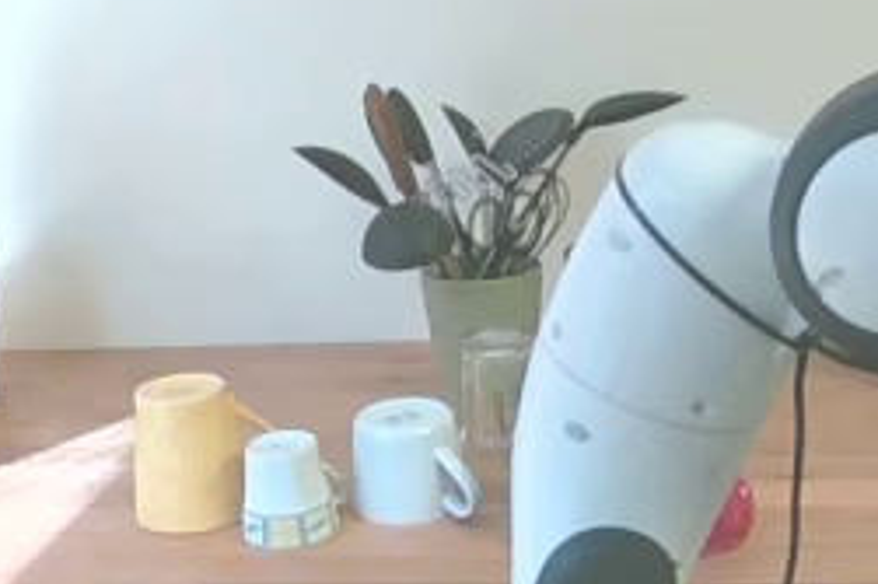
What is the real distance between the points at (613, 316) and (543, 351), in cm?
4.4
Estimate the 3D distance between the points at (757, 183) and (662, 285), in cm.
5.4
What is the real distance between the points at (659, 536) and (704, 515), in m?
0.028
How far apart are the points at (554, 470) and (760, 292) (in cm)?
11.6
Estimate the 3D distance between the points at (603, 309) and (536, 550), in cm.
10.9
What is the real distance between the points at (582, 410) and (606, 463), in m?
0.025
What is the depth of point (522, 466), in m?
0.627
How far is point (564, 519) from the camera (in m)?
0.602
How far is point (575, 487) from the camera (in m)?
0.602
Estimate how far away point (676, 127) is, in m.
0.580
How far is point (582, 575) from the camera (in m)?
0.593
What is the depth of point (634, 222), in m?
0.570
